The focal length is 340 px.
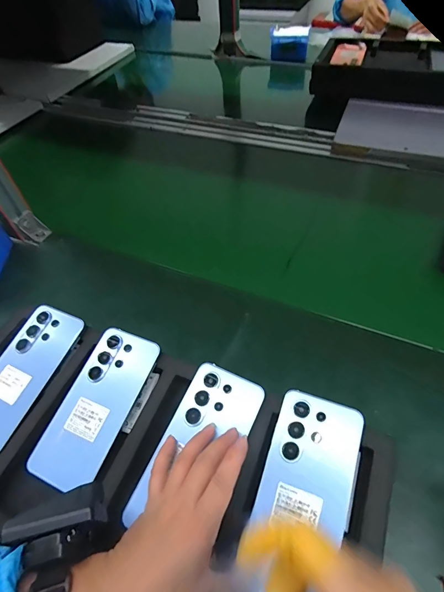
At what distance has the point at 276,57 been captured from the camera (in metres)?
1.106

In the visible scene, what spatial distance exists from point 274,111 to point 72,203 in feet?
2.711

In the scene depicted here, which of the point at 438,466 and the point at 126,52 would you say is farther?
the point at 126,52

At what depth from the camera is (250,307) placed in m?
0.474

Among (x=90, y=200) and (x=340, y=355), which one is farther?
(x=90, y=200)

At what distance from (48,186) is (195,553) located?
1217 millimetres

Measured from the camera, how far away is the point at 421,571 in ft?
0.990

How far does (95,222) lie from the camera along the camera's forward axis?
1.405m

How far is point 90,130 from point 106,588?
1163mm

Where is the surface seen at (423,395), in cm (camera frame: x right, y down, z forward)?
(22.5, 11.1, 37.9)

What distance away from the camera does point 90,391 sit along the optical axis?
382mm

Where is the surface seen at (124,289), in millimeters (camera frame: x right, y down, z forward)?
(-147, -10, 509)

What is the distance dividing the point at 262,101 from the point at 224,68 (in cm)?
17.3

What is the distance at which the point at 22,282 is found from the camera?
0.540 m

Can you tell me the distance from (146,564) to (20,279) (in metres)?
0.460

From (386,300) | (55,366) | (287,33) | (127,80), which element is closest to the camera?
(55,366)

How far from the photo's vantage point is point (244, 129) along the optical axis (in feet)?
2.694

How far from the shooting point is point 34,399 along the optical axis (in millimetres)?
391

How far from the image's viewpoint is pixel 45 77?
1061 millimetres

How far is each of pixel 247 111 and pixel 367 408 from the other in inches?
47.35

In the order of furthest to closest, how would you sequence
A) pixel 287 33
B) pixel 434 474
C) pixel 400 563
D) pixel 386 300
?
pixel 287 33 → pixel 386 300 → pixel 434 474 → pixel 400 563

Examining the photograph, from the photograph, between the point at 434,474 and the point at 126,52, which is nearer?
the point at 434,474

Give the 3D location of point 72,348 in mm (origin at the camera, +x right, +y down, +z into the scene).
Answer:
(-186, 65, 419)
